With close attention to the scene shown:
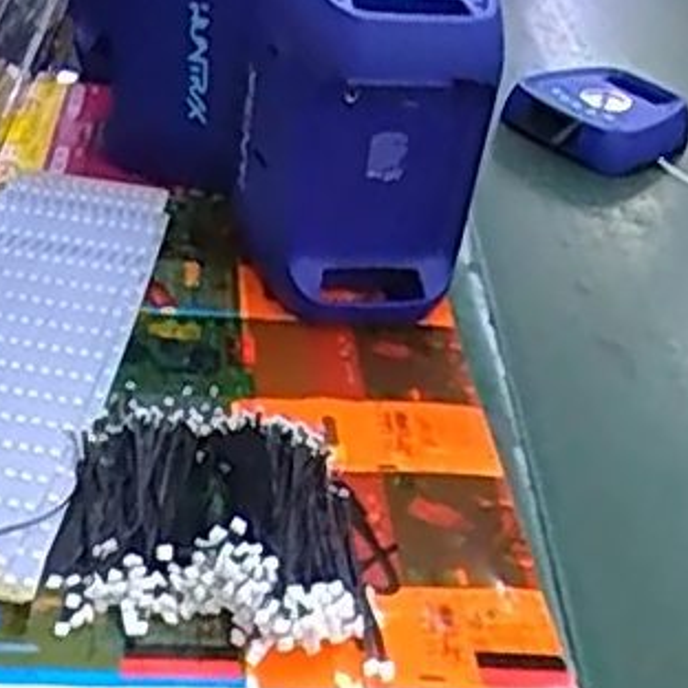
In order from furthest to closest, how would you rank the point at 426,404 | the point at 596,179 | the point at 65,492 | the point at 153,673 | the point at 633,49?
the point at 633,49 → the point at 596,179 → the point at 426,404 → the point at 65,492 → the point at 153,673

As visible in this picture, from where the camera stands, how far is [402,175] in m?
0.841

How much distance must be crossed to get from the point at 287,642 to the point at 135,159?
57.2cm

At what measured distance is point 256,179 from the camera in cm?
86.7

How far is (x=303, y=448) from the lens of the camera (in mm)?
741

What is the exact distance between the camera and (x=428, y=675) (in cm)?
63.8

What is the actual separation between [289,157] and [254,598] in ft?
1.058

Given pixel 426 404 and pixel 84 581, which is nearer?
pixel 84 581

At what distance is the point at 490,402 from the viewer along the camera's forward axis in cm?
84.9

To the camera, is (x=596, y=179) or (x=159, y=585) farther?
(x=596, y=179)

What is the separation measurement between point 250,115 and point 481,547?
0.335 m

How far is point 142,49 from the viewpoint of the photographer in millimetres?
1001

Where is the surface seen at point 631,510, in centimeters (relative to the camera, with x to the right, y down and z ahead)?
(18.7, 10.9, 81.7)

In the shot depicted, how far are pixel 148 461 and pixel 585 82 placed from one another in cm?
63.8

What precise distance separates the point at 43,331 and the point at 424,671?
36.3 centimetres

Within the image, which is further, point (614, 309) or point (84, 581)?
point (614, 309)

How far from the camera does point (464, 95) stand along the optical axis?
79.9 cm

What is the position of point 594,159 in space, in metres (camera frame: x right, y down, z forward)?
(0.231, -0.170, 1.173)

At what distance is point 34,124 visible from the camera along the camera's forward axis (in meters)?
1.077

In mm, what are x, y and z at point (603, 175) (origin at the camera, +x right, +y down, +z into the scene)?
(235, -153, 1152)

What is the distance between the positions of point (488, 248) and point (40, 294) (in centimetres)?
37.6

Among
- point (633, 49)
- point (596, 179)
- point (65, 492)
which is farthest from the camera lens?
point (633, 49)

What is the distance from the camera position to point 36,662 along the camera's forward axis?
2.003 ft
